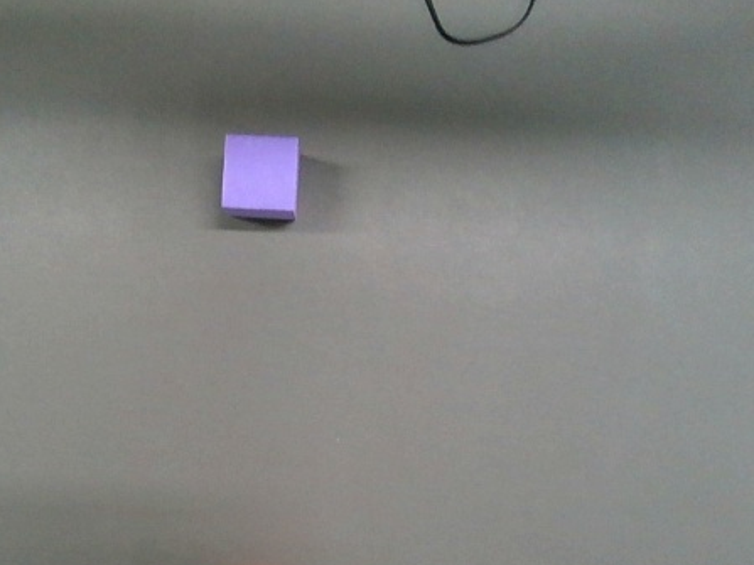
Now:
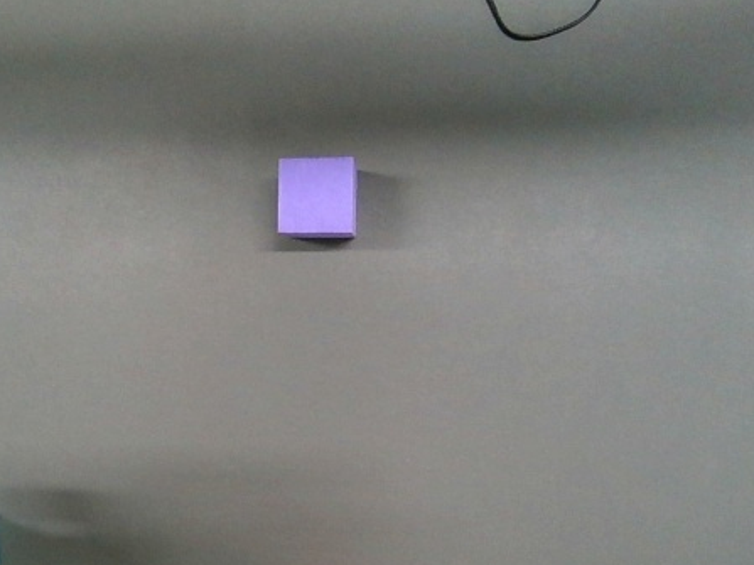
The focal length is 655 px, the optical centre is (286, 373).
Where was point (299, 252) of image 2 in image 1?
[240, 231]
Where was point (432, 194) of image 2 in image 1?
[370, 182]
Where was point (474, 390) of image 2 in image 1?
[404, 372]
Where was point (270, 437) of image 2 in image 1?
[204, 414]
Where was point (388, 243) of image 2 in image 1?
[327, 227]
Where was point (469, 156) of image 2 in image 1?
[406, 148]
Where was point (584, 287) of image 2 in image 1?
[507, 278]
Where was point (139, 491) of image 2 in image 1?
[66, 468]
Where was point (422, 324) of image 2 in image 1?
[356, 307]
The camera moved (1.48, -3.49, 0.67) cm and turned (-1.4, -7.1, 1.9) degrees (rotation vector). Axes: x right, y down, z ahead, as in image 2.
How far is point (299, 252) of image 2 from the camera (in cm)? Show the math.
Match in image 1: (240, 231)
Lens distortion: small
With the camera's turn undone = (240, 231) rotated by (1.4, 7.1, -1.9) degrees = (316, 215)
Disparity in y = 215 − 252 = -37 px
Pixels from centre = 215 − 373 = -158 px
Depth = (focal length × move down − pixels from centre × move ahead) ÷ disparity = (655 × (-3.49) − (-158) × 0.67) ÷ (-37) = (-2285.95 − (-105.86)) ÷ (-37) = -2180.09 ÷ (-37) = 58.9 cm
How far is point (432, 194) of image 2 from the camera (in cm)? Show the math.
Match in image 1: (370, 182)
Lens distortion: small
With the camera's turn undone = (370, 182) rotated by (1.4, 7.1, -1.9) degrees = (448, 156)
Disparity in y = 156 − 194 = -38 px
Pixels from centre = 156 − 373 = -217 px
Depth = (focal length × move down − pixels from centre × move ahead) ÷ disparity = (655 × (-3.49) − (-217) × 0.67) ÷ (-38) = (-2285.95 − (-145.39)) ÷ (-38) = -2140.56 ÷ (-38) = 56.3 cm
